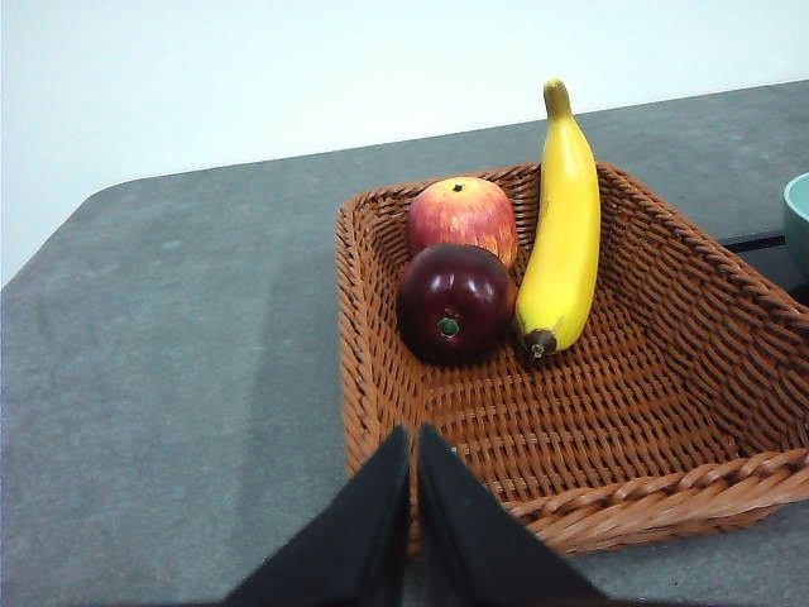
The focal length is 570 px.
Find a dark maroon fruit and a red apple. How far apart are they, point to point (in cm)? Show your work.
Dark maroon fruit: pixel (456, 301), depth ≈ 29.1 cm
Red apple: pixel (462, 218), depth ≈ 33.6 cm
Gap across the image ≈ 5.0 cm
Depth gap = 33.6 - 29.1 = 4.5 cm
Straight-line distance = sqrt(gap across the image^2 + depth gap^2) = sqrt(5.0^2 + 4.5^2) = 6.7 cm
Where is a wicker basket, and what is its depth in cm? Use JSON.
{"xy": [632, 430], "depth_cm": 27.0}
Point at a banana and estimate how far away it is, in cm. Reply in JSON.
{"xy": [561, 229], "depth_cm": 33.6}
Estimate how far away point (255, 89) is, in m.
0.638
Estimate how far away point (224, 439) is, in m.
0.302
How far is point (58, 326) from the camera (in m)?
0.416
